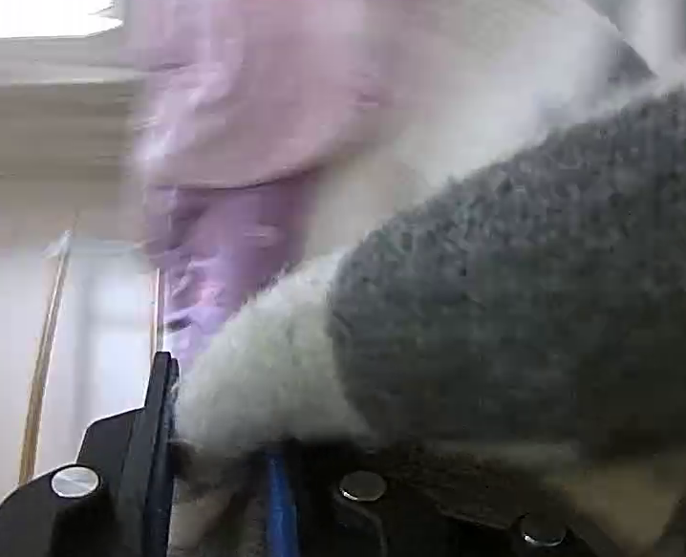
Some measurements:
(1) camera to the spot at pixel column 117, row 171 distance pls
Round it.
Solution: 10 ft
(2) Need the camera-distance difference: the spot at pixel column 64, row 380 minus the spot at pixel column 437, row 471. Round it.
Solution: 7 ft
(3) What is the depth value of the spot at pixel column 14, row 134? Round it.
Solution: 9 ft
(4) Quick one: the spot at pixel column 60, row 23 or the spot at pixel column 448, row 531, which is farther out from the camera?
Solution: The spot at pixel column 60, row 23
